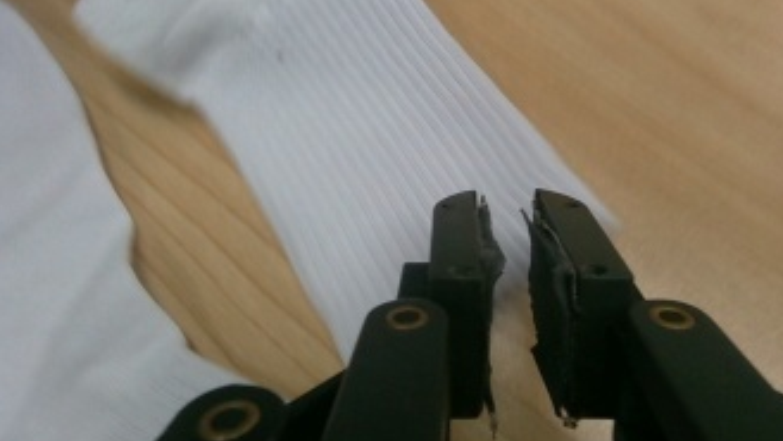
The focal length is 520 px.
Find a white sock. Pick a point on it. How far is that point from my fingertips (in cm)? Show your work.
Where the fingertips would meet: pixel (501, 234), depth ~ 11.2 cm
White sock: pixel (267, 15), depth ~ 15.5 cm
Ahead = object depth - fingertip depth = 15.5 - 11.2 = 4.3 cm
Right of the fingertips ~ -6.7 cm
Down from the fingertips ~ -6.3 cm
Total distance = sqrt(ahead**2 + right**2 + down**2) = sqrt(4.3**2 + (-6.7)**2 + (-6.3)**2) = 10.2 cm
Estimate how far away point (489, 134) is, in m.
0.13
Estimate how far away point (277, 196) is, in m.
0.14
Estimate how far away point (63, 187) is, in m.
0.15
